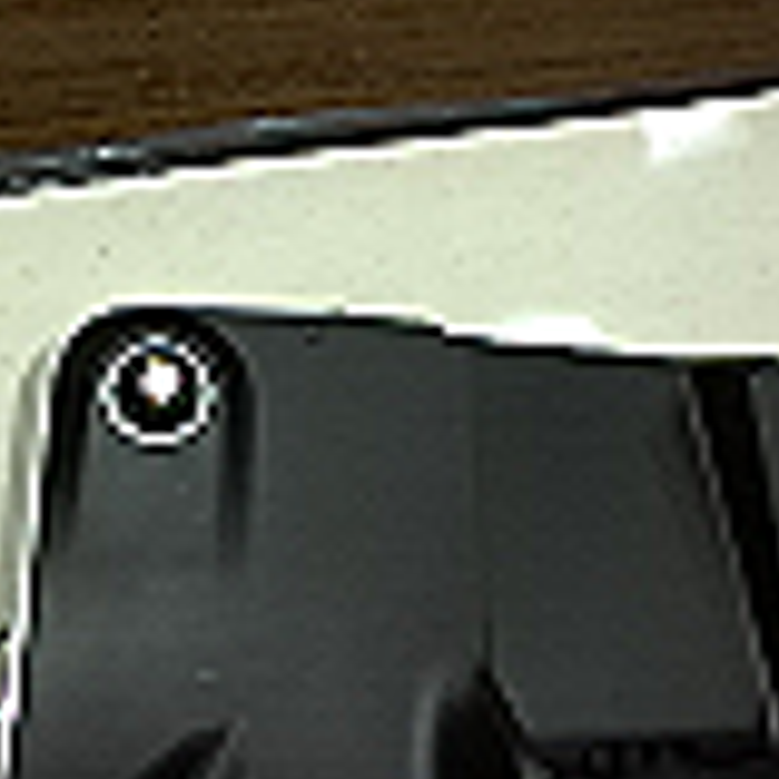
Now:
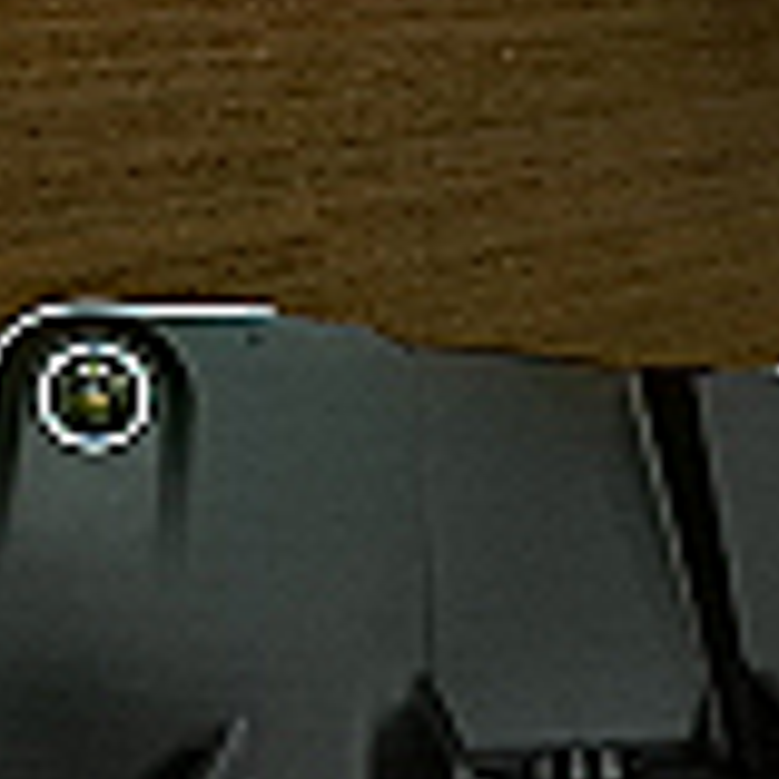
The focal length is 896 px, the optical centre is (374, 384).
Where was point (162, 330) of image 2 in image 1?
[222, 330]
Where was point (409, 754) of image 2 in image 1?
[471, 744]
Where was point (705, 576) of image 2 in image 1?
[763, 581]
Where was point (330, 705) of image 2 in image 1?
[393, 697]
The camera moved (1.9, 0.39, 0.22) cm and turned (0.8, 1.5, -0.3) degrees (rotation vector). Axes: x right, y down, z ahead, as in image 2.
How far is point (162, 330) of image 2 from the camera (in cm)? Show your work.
Match in image 1: (222, 330)
Lens distortion: small
Corrected for the turn = (222, 330) rotated by (-0.8, -1.5, 0.3) degrees = (198, 341)
Disparity in x = 198 − 162 = 36 px
Pixels from centre = 198 − 374 = -176 px
Depth = (focal length × move right − pixels from centre × move ahead) ÷ disparity = (896 × 1.9 − (-176) × 0.22) ÷ 36 = (1702.4 − (-38.72)) ÷ 36 = 1741.12 ÷ 36 = 48.4 cm
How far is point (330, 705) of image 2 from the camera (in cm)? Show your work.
Match in image 1: (393, 697)
Lens distortion: small
Corrected for the turn = (393, 697) rotated by (-0.8, -1.5, 0.3) degrees = (368, 711)
Disparity in x = 368 − 330 = 38 px
Pixels from centre = 368 − 374 = -6 px
Depth = (focal length × move right − pixels from centre × move ahead) ÷ disparity = (896 × 1.9 − (-6) × 0.22) ÷ 38 = (1702.4 − (-1.32)) ÷ 38 = 1703.72 ÷ 38 = 44.8 cm
